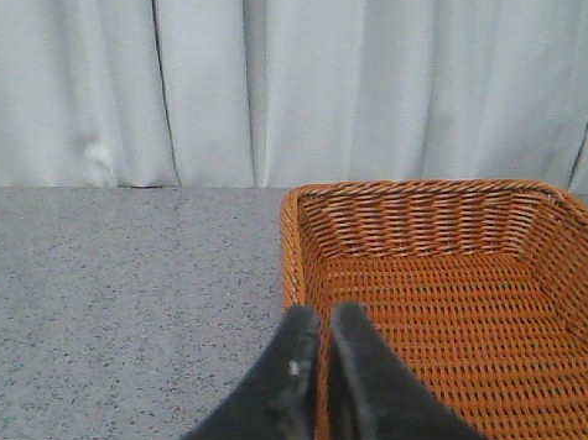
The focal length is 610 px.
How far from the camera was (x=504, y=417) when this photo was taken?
35.8 centimetres

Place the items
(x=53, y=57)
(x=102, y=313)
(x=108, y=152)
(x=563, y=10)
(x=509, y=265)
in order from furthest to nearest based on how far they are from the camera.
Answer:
(x=108, y=152) → (x=53, y=57) → (x=563, y=10) → (x=509, y=265) → (x=102, y=313)

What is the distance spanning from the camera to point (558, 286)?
45.7cm

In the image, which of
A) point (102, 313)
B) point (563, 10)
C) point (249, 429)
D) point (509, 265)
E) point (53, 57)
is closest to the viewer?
point (249, 429)

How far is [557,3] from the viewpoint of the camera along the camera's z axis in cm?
54.4

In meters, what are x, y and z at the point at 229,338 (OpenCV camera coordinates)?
(-0.046, 0.084, 0.440)

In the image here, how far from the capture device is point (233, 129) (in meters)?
0.615

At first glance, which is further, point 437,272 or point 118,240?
point 118,240

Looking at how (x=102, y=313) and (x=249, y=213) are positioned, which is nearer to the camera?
(x=102, y=313)

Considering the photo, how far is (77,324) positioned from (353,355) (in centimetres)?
40.3

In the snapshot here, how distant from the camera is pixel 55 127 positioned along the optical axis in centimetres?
62.1

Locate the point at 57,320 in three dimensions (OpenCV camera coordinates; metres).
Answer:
(-0.172, 0.073, 0.458)

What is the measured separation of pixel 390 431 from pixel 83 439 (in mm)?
337

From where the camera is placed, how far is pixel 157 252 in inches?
21.30

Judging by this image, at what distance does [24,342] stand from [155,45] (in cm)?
28.9

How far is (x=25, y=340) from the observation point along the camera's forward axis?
1.438ft

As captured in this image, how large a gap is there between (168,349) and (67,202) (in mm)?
262

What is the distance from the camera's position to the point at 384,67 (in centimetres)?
58.9

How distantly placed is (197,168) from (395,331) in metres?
0.303

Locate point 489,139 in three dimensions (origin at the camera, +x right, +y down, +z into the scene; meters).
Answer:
(0.201, -0.083, 0.618)

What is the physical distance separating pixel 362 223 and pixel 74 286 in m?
0.236

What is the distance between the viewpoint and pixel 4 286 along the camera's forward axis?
19.47 inches

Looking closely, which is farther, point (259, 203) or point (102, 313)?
point (259, 203)
